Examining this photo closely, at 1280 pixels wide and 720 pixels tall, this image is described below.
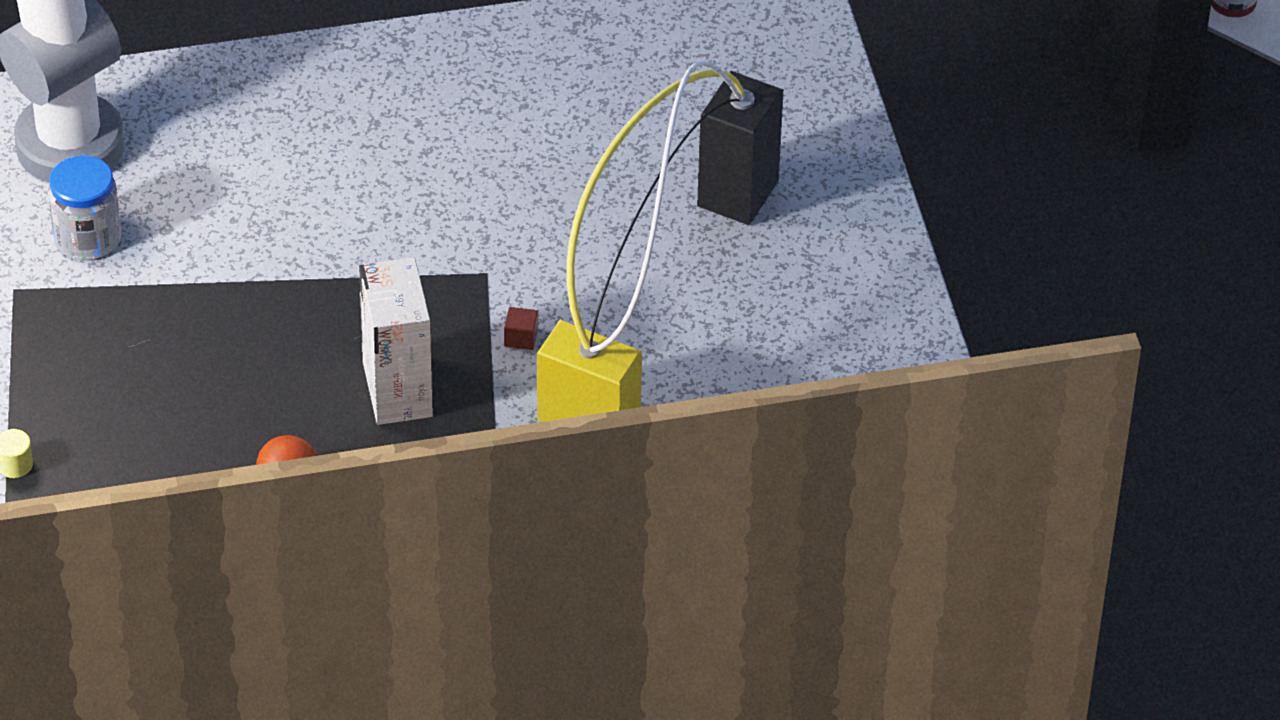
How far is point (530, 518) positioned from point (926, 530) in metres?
0.416

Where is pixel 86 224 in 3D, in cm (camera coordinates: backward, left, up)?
(-518.7, 61.8, 15.1)

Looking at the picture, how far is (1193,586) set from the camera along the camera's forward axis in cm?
602.4

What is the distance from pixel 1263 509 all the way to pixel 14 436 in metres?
1.858

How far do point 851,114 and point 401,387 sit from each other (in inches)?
27.47

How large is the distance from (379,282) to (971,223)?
161.9 centimetres

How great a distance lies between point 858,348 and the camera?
16.959ft

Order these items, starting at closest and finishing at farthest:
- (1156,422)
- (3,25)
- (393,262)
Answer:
(393,262)
(1156,422)
(3,25)

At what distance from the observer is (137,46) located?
6.642 meters

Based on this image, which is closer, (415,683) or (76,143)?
(415,683)

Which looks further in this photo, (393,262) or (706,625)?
(393,262)

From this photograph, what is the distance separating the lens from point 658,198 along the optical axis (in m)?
4.894

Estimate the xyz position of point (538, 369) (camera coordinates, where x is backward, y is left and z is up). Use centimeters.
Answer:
(-502.5, 11.0, -1.0)

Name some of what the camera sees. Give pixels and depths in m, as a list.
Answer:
- jar [84, 207]: 5.171 m
- cylinder [15, 453]: 4.998 m

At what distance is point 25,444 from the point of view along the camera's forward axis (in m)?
5.006

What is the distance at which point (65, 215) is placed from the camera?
518.1cm

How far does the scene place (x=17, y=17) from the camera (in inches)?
262.84

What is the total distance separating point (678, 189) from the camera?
532.4cm
